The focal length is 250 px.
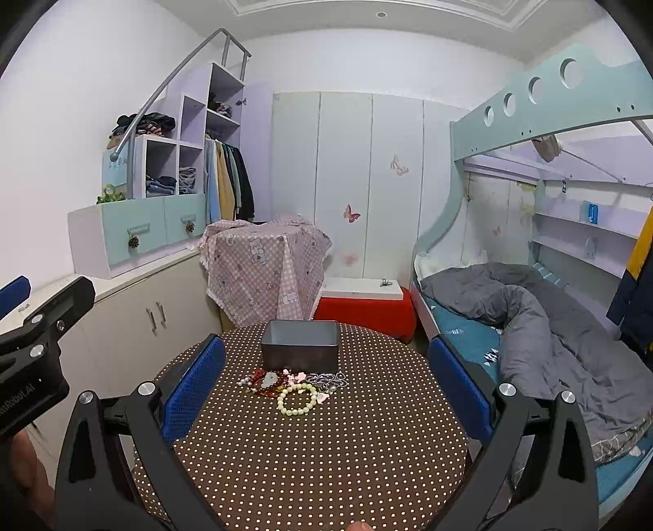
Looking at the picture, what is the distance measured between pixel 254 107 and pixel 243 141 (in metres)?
0.29

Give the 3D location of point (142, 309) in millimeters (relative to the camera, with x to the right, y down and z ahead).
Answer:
(-701, 164, 769)

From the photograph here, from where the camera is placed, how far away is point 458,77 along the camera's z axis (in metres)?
1.39

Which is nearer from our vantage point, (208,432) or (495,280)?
(208,432)

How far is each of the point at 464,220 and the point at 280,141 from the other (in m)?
1.52

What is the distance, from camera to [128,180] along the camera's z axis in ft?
2.54

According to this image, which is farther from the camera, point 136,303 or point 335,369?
point 136,303

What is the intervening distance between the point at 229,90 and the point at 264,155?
2.145 feet

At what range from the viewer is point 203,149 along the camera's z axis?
4.046 ft

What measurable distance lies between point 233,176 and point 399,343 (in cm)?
145.6

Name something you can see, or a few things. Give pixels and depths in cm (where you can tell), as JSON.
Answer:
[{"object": "box", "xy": [300, 347], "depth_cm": 42.5}, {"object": "table", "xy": [327, 458], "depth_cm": 26.1}, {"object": "bracelet", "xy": [297, 399]}]

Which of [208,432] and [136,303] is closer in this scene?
[208,432]

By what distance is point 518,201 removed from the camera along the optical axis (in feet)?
5.18

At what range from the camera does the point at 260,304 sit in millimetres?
1253

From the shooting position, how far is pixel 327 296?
5.491 feet

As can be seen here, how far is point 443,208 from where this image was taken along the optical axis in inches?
67.35

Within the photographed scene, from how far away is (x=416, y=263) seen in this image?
175.4 centimetres

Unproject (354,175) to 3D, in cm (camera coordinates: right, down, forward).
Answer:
(21.3, -65.8, 173.7)
